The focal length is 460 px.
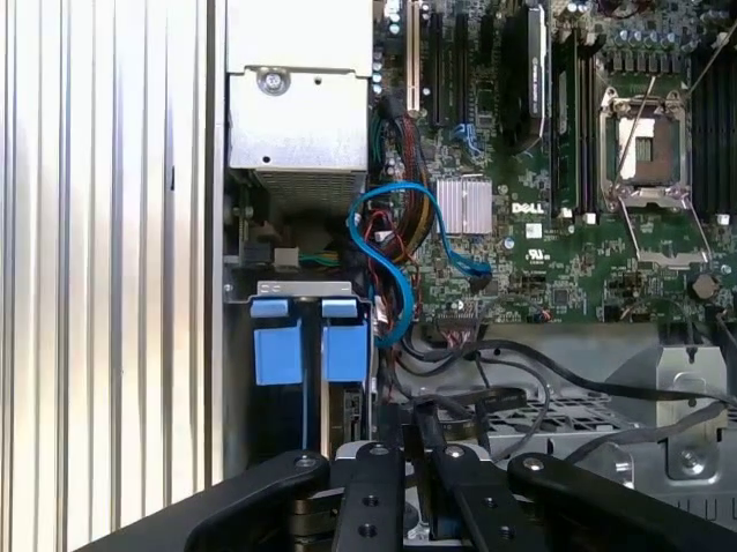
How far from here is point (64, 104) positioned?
1.150 feet

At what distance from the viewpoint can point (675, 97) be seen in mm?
380

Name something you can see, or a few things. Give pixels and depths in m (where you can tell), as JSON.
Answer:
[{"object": "perforated metal cage", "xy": [577, 415], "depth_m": 0.322}, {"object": "blue wire", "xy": [358, 231]}]

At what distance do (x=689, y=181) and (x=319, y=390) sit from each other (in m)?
0.35

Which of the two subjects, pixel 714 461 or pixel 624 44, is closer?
pixel 714 461

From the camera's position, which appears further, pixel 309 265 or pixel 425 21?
pixel 425 21

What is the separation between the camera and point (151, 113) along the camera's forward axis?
35.9 centimetres

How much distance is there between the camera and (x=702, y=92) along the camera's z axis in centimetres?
38.0

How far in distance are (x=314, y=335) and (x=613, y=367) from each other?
0.944 ft

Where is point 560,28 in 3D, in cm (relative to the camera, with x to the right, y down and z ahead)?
(15.3, -19.8, 36.4)

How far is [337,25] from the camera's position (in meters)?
0.21

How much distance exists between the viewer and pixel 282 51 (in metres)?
0.20

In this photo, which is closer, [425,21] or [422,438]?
[422,438]

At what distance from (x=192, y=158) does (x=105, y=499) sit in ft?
0.89

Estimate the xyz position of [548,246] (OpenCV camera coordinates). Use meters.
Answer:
(0.145, -0.024, 0.369)

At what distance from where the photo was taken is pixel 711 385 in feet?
0.95

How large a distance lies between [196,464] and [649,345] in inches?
15.27

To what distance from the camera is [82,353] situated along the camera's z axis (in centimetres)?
34.6
